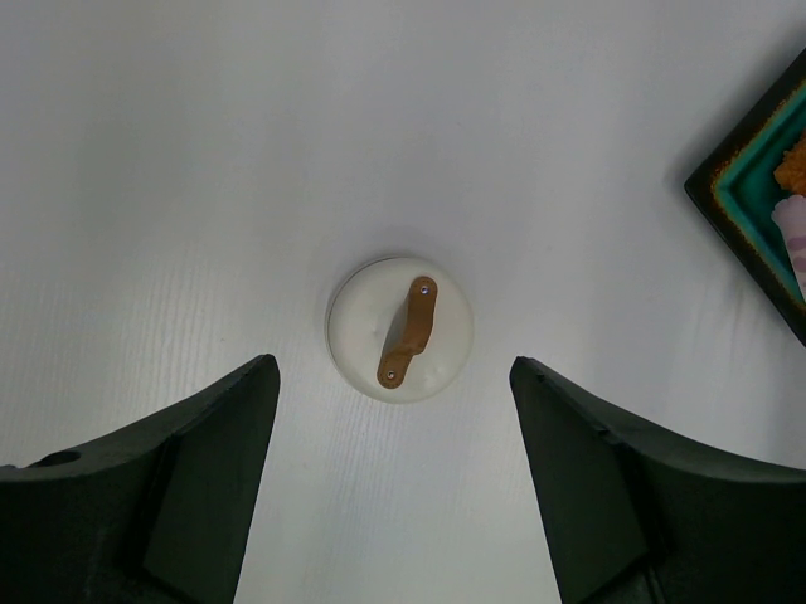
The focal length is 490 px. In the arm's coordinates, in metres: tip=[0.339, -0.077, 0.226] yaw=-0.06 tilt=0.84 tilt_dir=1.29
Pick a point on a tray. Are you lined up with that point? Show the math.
Tray: pixel (734, 189)
Where the gripper would land if it went straight down: (331, 319)
Error right in the picture ≈ 0.343 m
Error up in the picture ≈ 0.110 m
Picture right, in the arm's axes = (cos(yaw), sin(yaw)) = (cos(-0.06), sin(-0.06)) = (0.998, -0.060)
Picture up, in the arm's axes = (-sin(yaw), cos(yaw)) = (0.060, 0.998)
Move = error right · picture right + error up · picture up = 0.343 · (0.998, -0.060) + 0.110 · (0.060, 0.998) = (0.349, 0.089) m
New position = tip + move = (0.339, -0.077) + (0.349, 0.089) = (0.688, 0.012) m
Length of the move = √(0.349² + 0.089²) = 0.360 m
Lined up (within 0.02 m)? 0.360 ≥ 0.02, so no
